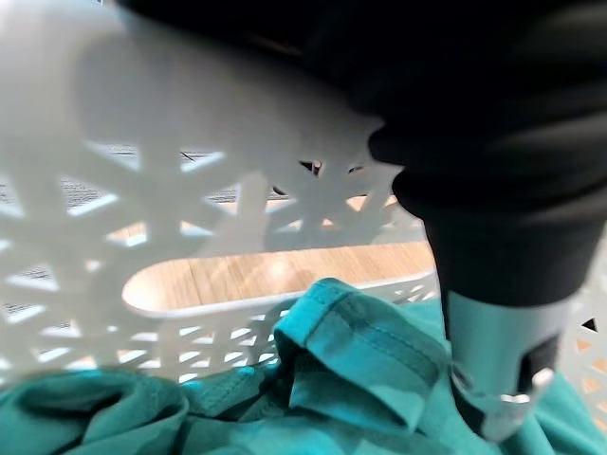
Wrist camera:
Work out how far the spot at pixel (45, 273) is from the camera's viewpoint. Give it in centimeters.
7.8 centimetres.
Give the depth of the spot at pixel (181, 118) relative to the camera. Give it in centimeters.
6.4 centimetres.
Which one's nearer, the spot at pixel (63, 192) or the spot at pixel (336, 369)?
The spot at pixel (63, 192).
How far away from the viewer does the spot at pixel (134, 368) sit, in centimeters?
11.6 centimetres.
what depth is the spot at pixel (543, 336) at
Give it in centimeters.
6.8 centimetres.
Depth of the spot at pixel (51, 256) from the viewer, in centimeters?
7.4 centimetres.
